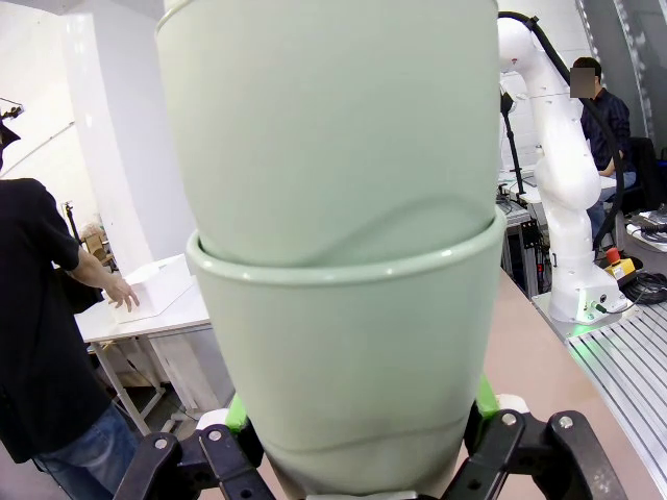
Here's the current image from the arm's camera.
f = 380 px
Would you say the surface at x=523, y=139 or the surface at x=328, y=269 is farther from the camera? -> the surface at x=523, y=139
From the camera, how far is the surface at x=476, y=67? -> 6.2cm
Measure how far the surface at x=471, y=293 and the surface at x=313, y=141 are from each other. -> 4.6cm
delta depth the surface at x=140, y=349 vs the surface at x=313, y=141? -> 236.8cm
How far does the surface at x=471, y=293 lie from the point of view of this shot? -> 7.8cm
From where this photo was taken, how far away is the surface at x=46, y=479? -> 166.6cm
